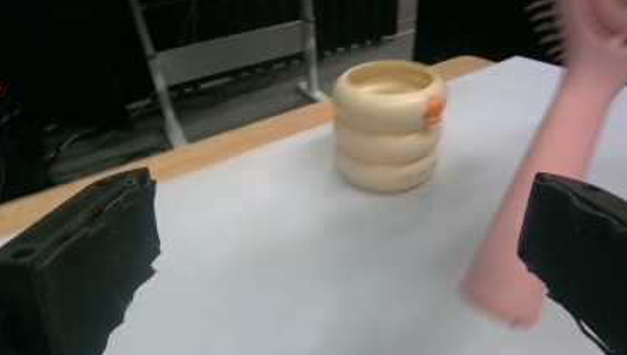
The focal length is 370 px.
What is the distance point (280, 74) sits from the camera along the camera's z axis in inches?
89.58

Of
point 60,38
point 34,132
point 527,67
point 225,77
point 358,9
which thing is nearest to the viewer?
point 527,67

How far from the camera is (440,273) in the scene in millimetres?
277

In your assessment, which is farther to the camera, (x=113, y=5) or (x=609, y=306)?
(x=113, y=5)

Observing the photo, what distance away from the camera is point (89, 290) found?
0.202 ft

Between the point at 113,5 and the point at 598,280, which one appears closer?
the point at 598,280

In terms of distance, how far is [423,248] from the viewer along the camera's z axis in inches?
11.75

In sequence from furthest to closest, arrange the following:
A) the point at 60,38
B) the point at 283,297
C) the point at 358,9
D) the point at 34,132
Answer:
the point at 358,9 > the point at 34,132 > the point at 60,38 > the point at 283,297

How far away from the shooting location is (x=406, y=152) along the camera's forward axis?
327mm

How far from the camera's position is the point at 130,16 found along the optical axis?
4.839 feet

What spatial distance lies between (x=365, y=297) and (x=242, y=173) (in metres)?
0.195

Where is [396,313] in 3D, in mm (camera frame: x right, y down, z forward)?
(56, 92, 254)

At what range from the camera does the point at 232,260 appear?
29.9 centimetres

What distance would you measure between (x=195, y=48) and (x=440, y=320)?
166.9cm

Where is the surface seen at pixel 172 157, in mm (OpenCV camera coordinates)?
(-180, -25, 468)

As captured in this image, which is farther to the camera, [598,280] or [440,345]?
[440,345]

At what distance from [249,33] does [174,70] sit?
0.394 metres

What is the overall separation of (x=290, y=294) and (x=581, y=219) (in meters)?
0.223

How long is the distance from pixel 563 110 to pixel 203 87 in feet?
7.302

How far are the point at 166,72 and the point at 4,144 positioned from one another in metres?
0.676

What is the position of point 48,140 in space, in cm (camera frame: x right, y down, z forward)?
(-132.8, -18.3, 180.2)

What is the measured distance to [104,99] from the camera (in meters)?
1.537

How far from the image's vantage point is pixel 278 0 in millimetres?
1942
